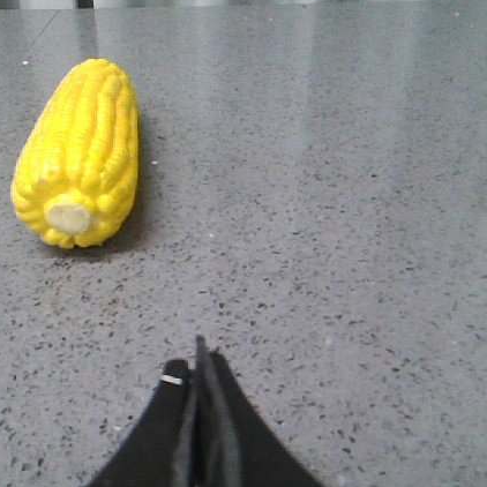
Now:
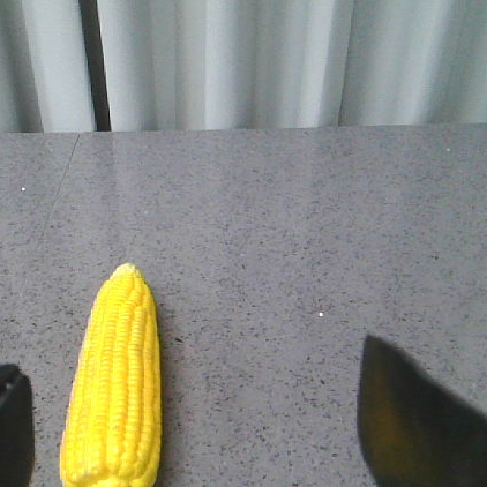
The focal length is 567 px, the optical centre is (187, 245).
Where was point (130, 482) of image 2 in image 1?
[97, 200]
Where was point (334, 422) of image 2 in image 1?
[340, 189]
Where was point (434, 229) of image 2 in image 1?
[447, 62]
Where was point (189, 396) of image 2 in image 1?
[172, 175]
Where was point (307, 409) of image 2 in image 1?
[309, 181]
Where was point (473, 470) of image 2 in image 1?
on the gripper
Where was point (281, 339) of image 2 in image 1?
[278, 135]
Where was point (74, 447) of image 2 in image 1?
[28, 163]
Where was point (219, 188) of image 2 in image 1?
[210, 40]
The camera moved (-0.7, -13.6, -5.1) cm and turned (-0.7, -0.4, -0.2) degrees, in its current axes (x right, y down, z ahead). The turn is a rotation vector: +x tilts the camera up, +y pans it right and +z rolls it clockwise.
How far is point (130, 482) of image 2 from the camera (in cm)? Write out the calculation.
Match in image 1: (97, 200)
Lens distortion: small
With the camera's turn undone = (97, 200) rotated by (0.7, 0.4, 0.2) degrees = (101, 193)
Parallax in y = 193 − 482 = -289 px
Pixels from centre = 193 − 245 = -52 px
Depth = (focal length × move down − pixels from centre × move ahead) / parallax = (567 × (-13.6) − (-52) × (-5.1)) / (-289) = (-7711.2 − 265.2) / (-289) = -7976.4 / (-289) = 27.6 cm
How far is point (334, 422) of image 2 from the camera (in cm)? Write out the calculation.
Match in image 1: (340, 189)
Lens distortion: small
With the camera's turn undone = (340, 189) rotated by (0.7, 0.4, 0.2) degrees = (345, 182)
Parallax in y = 182 − 422 = -240 px
Pixels from centre = 182 − 245 = -63 px
Depth = (focal length × move down − pixels from centre × move ahead) / parallax = (567 × (-13.6) − (-63) × (-5.1)) / (-240) = (-7711.2 − 321.3) / (-240) = -8032.5 / (-240) = 33.5 cm
